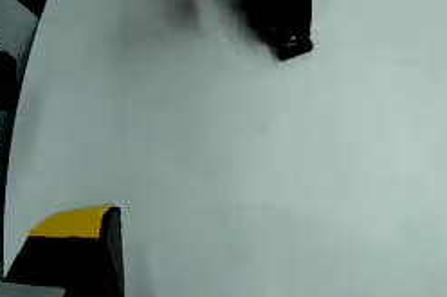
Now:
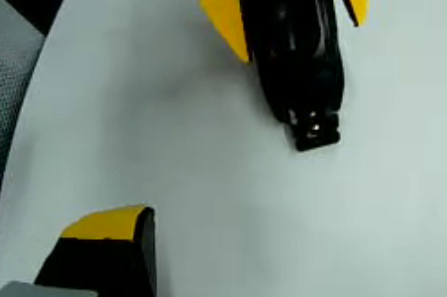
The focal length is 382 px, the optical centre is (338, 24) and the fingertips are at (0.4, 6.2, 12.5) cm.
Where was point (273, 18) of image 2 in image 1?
out of view
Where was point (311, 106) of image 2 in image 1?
[288, 24]
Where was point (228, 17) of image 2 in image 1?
out of view
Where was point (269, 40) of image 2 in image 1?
out of view
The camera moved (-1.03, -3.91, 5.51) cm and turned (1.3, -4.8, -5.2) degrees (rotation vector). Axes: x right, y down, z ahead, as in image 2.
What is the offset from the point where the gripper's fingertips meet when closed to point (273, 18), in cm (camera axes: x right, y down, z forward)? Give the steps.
Match in image 1: out of view, so can't triangulate
Estimated depth ≈ 17.2 cm
Right of the camera = (x - centre x) × depth / focal length = (273 - 338) × 17.2 / 382 = -2.9 cm
Down from the camera = (y - centre y) × depth / focal length = (18 - 24) × 17.2 / 382 = -0.3 cm
From the fingertips = (right, down, depth) - fingertips = (-2.9, -0.3, 17.2) - (0.4, 6.2, 12.5) = (-3.3, -6.5, 4.7) cm
Would the fingertips close on that exact spot? no
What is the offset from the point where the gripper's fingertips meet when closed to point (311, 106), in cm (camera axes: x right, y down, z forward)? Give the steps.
Match in image 1: (288, 24)
Lens distortion: small
Without the rotation = (288, 24) rotated by (-1.3, 4.8, 5.2) degrees = (320, 30)
Parallax in y = 30 - 106 = -76 px
Pixels from centre = 30 - 24 = 6 px
Depth = (focal length × move down - pixels from centre × move ahead) / parallax = (382 × (-3.91) - 6 × 5.51) / (-76) = (-1493.62 - 33.06) / (-76) = -1526.68 / (-76) = 20.1 cm
Right of the camera = (x - centre x) × depth / focal length = (311 - 338) × 20.1 / 382 = -1.4 cm
Down from the camera = (y - centre y) × depth / focal length = (106 - 24) × 20.1 / 382 = 4.3 cm
From the fingertips = (right, down, depth) - fingertips = (-1.4, 4.3, 20.1) - (0.4, 6.2, 12.5) = (-1.8, -1.9, 7.6) cm
Would the fingertips close on that exact spot? no
